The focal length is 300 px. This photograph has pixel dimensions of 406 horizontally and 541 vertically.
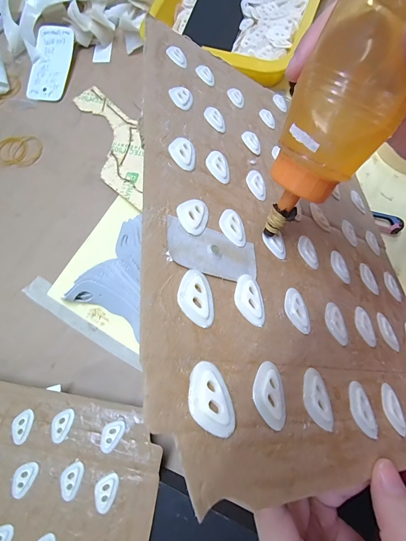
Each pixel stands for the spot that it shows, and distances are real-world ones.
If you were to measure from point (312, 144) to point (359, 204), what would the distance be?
0.592 feet

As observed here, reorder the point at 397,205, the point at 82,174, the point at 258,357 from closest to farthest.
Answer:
the point at 258,357, the point at 397,205, the point at 82,174

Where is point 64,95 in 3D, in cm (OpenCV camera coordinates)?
(-17.9, -22.6, 38.6)

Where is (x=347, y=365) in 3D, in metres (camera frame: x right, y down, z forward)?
(0.081, 0.053, 0.168)

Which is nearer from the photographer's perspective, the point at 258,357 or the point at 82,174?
the point at 258,357

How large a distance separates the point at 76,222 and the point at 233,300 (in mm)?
258

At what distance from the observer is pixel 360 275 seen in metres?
0.224

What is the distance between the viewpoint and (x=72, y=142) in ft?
1.212

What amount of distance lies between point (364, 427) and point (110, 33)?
20.31 inches

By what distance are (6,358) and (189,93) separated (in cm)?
29.1

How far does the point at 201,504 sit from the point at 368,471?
0.094m

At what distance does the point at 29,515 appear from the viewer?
0.226 m

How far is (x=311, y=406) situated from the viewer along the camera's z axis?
13.5 centimetres

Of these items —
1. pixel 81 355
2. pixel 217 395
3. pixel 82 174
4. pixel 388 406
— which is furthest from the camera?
pixel 82 174

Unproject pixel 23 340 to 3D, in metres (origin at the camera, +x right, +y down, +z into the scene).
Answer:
(-0.179, 0.070, 0.298)

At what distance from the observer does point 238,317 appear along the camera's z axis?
0.139 meters

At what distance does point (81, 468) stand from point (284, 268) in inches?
8.81

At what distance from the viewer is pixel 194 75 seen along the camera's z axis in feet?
0.765

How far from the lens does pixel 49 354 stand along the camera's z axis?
0.292 m

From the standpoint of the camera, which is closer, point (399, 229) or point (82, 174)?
point (399, 229)

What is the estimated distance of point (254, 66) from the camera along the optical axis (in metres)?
0.340

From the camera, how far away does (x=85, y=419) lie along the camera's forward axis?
0.826 ft

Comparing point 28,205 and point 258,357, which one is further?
point 28,205
